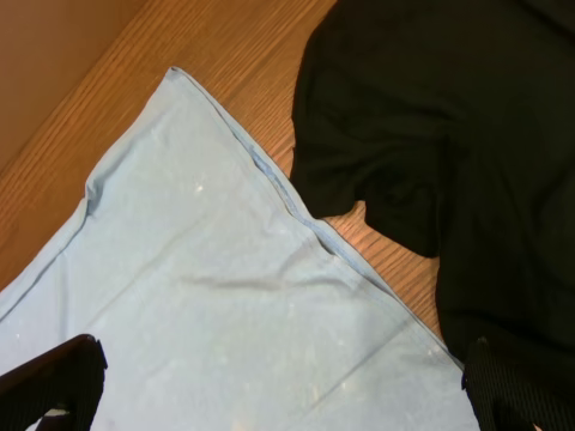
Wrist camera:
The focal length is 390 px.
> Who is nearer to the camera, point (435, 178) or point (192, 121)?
point (435, 178)
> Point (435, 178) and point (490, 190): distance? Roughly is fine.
approx. 5 centimetres
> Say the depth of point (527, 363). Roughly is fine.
approx. 8 centimetres
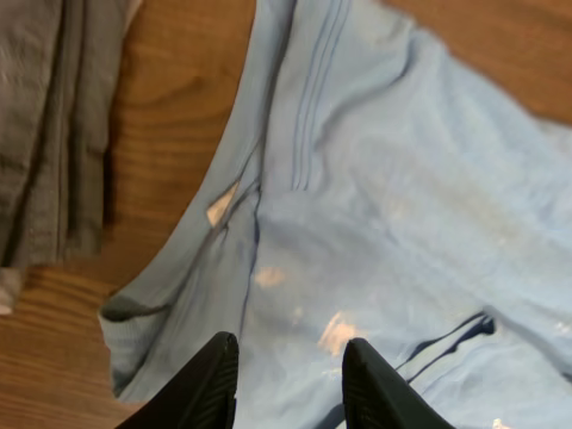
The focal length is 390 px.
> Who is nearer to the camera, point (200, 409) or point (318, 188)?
point (200, 409)
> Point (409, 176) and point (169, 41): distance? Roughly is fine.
approx. 15 centimetres
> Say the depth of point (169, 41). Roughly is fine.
approx. 20 centimetres
